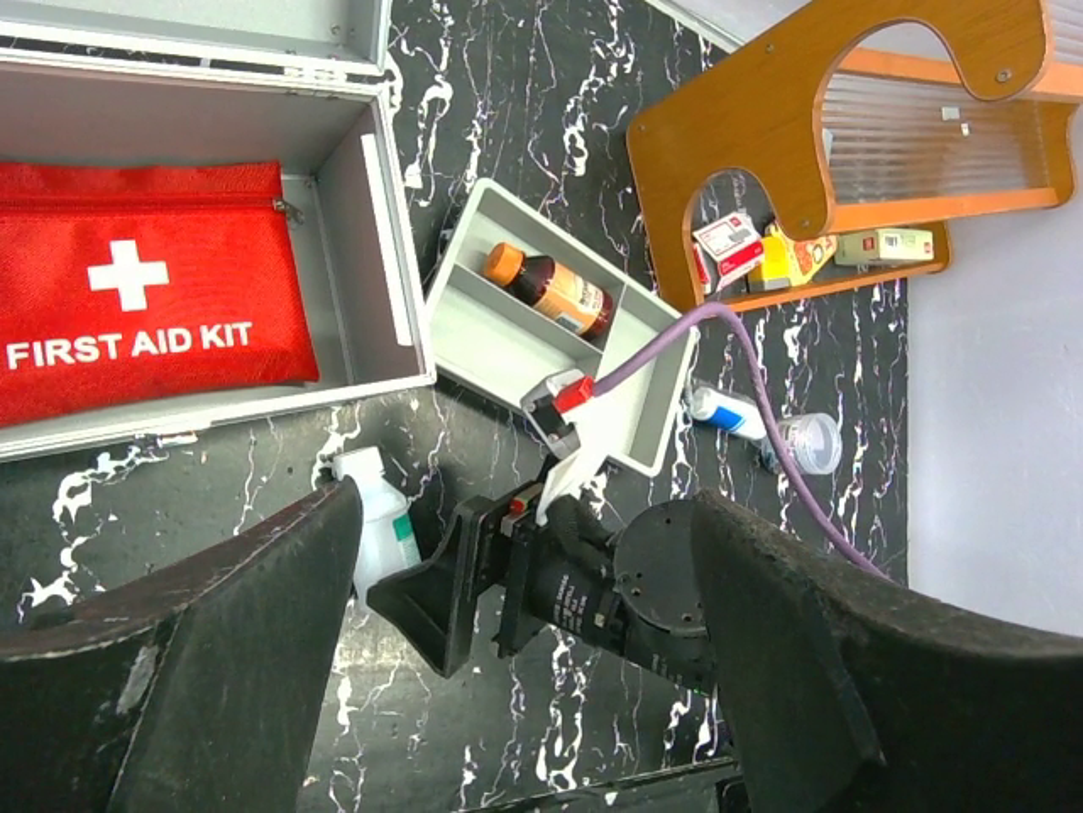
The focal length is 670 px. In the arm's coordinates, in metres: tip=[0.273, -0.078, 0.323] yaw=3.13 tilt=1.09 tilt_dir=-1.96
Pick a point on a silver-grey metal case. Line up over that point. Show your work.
Silver-grey metal case: at (379, 221)
Where the gripper would land: (239, 484)
Offset right in the image ≈ 0.041 m
Offset up in the image ≈ 0.138 m
Image right, in the arm's axes = (cos(yaw), sin(yaw)) = (cos(3.13), sin(3.13)) = (-1.000, 0.012)
Image up, in the arm's axes = (-sin(yaw), cos(yaw)) = (-0.012, -1.000)
Move = offset right × image right + offset up × image up = 0.041 × (-1.000, 0.012) + 0.138 × (-0.012, -1.000) = (-0.043, -0.138) m
Goal = tip + move = (0.273, -0.078) + (-0.043, -0.138) = (0.230, -0.216) m
Length of the move = √((-0.043)² + (-0.138)²) = 0.145 m
Already lined up (within 0.02 m)? 0.145 ≥ 0.02, so no
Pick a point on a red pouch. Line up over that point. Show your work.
Red pouch: at (153, 288)
Where the gripper would land: (239, 484)
Offset right in the image ≈ -0.055 m
Offset up in the image ≈ 0.103 m
Image right, in the arm's axes = (cos(yaw), sin(yaw)) = (cos(3.13), sin(3.13)) = (-1.000, 0.012)
Image up, in the arm's axes = (-sin(yaw), cos(yaw)) = (-0.012, -1.000)
Move = offset right × image right + offset up × image up = -0.055 × (-1.000, 0.012) + 0.103 × (-0.012, -1.000) = (0.054, -0.104) m
Goal = tip + move = (0.273, -0.078) + (0.054, -0.104) = (0.327, -0.182) m
Length of the move = √(0.054² + (-0.104)²) = 0.117 m
Already lined up (within 0.02 m)? 0.117 ≥ 0.02, so no
